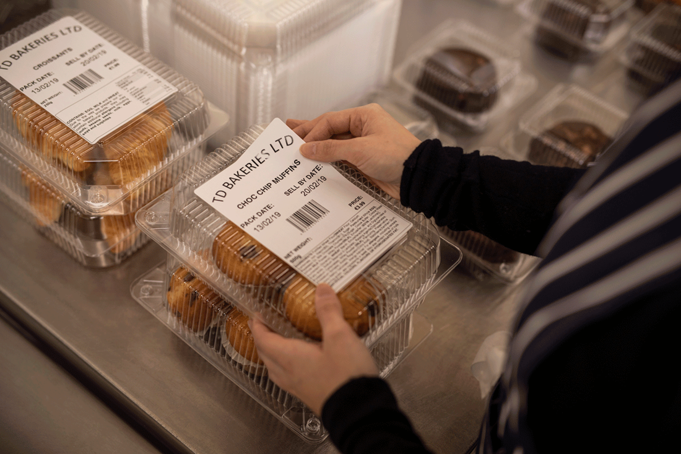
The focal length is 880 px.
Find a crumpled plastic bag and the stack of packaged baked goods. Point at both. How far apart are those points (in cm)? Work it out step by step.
Crumpled plastic bag: at (490, 360), depth ≈ 73.0 cm
Stack of packaged baked goods: at (281, 257), depth ≈ 62.0 cm
Gap in the image plane ≈ 18.8 cm
Depth gap = 73.0 - 62.0 = 11.0 cm
Total distance = √(gap in the image plane² + depth gap²) = √(18.8² + 11.0²) = 21.8 cm
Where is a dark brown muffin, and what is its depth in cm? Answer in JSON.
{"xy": [569, 144], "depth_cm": 87.8}
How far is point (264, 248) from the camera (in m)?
0.629
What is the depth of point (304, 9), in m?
0.765
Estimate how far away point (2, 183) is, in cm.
78.6
